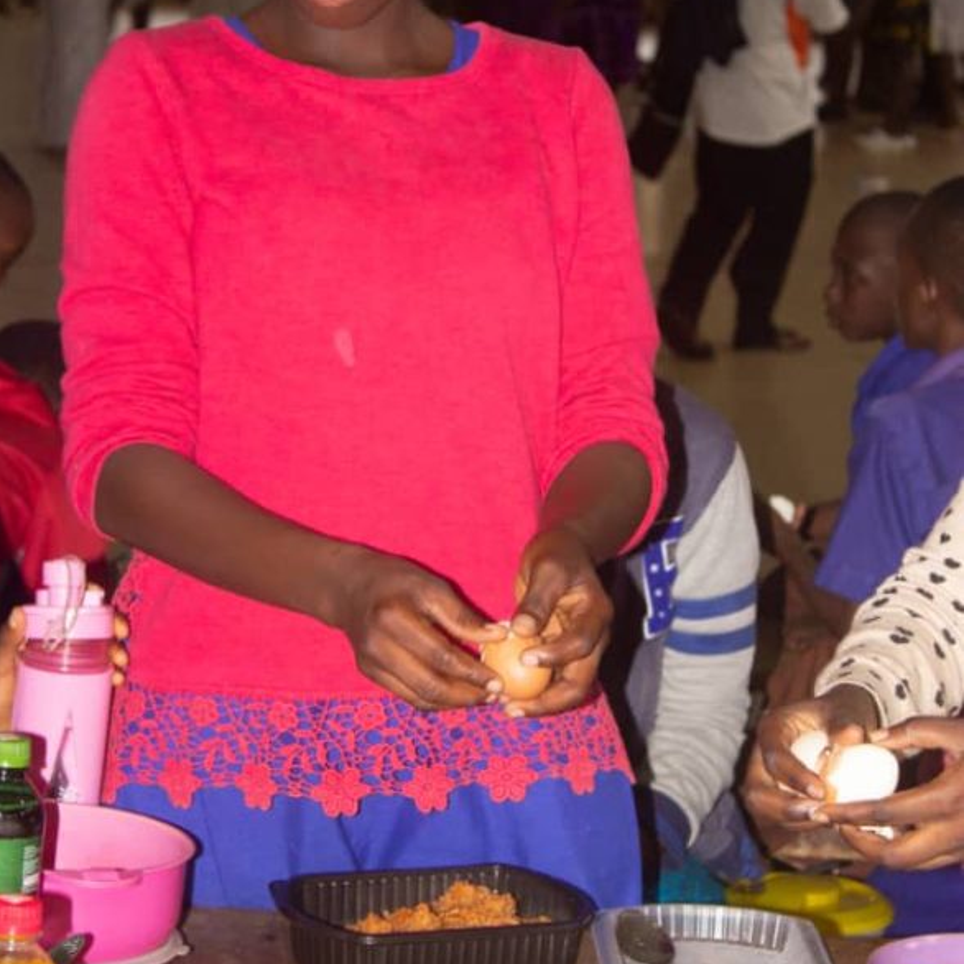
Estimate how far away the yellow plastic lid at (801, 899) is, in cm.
382.3
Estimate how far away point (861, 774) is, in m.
2.56
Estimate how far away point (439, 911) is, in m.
2.62
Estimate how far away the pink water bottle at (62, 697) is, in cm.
269.3
